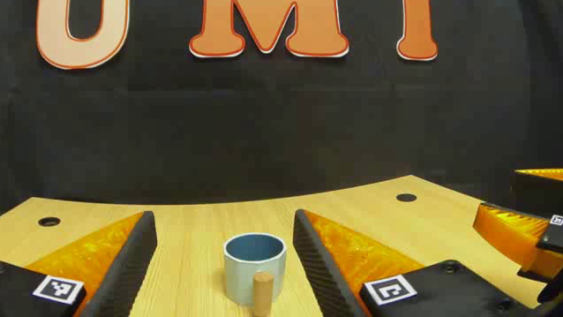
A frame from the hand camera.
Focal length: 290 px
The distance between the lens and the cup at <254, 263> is 30 centimetres.
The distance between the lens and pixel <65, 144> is 56 centimetres.
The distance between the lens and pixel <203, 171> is 66 centimetres.
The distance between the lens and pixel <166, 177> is 64 centimetres.
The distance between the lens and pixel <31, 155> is 54 centimetres.
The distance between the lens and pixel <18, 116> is 50 centimetres.
